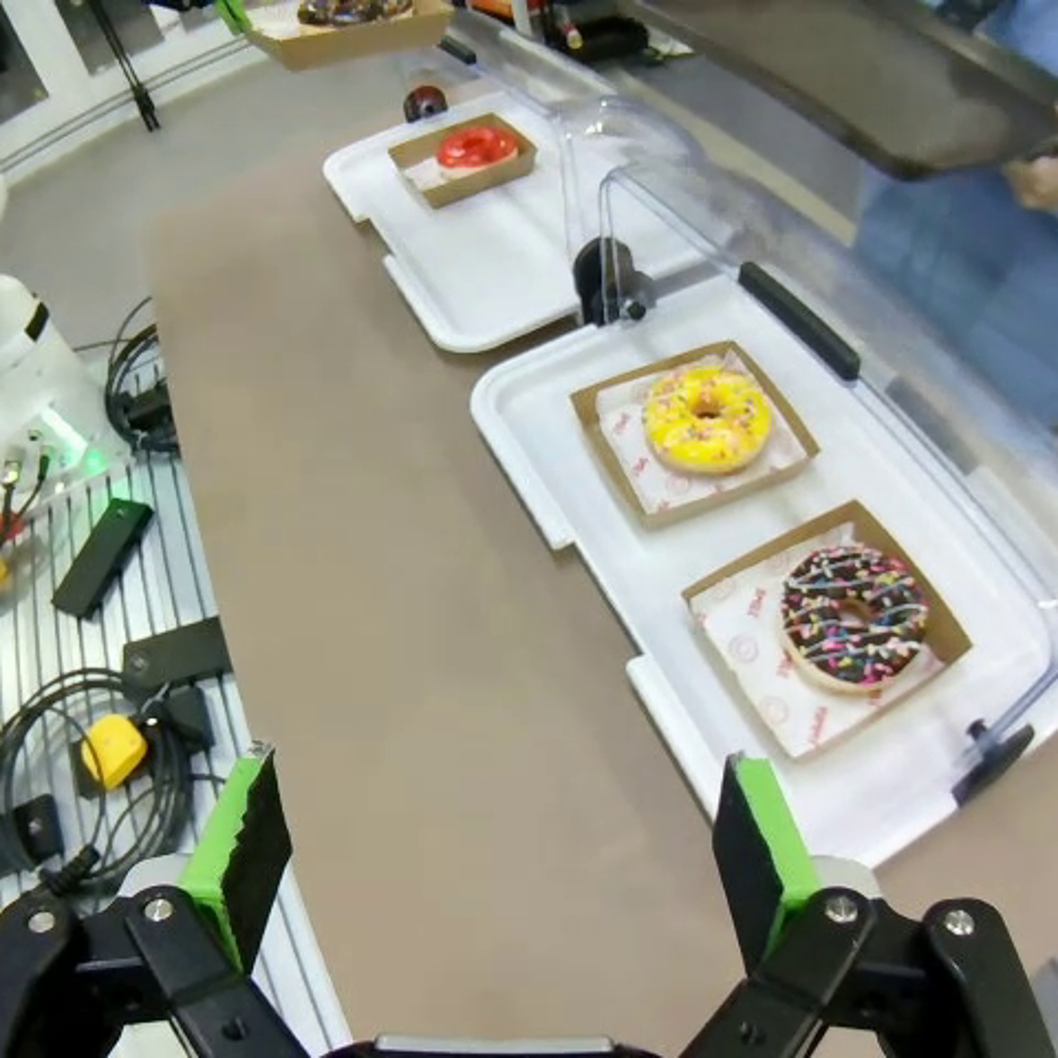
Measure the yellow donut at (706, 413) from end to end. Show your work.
Real span ≈ 9.2 cm
Edges: (644, 419), (770, 419)
Span in the image = 770 - 644 = 126 px
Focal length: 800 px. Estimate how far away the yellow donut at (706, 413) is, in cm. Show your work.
Distance = focal length · real span / span in the image = 800 · 9.2 / 126 = 58.4 cm
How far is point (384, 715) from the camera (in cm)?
51.3
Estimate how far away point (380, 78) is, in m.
2.931
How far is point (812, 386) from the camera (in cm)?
57.6
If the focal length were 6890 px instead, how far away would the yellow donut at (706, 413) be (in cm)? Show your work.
Distance = focal length · real span / span in the image = 6890 · 9.2 / 126 = 503.1 cm
